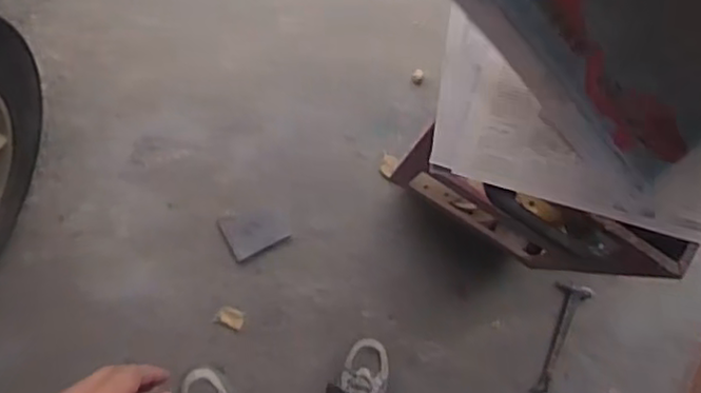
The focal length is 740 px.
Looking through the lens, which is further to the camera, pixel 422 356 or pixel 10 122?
pixel 422 356

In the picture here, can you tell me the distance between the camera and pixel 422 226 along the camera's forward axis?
153.2 cm

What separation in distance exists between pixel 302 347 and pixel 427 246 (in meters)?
0.328

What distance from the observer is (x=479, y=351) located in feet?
4.972

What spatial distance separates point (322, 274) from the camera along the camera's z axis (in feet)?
5.123

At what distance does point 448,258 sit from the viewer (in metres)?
1.524

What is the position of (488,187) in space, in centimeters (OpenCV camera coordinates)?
(16.2, -1.1, 85.6)

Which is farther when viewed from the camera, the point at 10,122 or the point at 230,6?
the point at 230,6

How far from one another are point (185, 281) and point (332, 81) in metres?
0.503

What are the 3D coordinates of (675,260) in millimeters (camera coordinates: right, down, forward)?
(374, 75, 819)

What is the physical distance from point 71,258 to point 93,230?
6.7 cm

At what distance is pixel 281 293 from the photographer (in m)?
1.552

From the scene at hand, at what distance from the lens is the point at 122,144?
5.019 feet

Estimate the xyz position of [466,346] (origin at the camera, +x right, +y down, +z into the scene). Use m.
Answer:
(0.241, 0.310, 1.523)

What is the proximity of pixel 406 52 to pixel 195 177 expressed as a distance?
1.643ft

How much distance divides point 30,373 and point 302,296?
1.716ft

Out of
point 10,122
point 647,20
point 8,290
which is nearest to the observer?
point 647,20

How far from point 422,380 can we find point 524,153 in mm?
810

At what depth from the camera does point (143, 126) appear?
153.8 cm

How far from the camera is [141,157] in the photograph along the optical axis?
1529 millimetres

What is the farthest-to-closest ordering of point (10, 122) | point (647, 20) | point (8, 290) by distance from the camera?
1. point (8, 290)
2. point (10, 122)
3. point (647, 20)

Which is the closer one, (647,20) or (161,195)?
(647,20)

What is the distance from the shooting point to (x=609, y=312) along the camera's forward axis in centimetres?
152.1
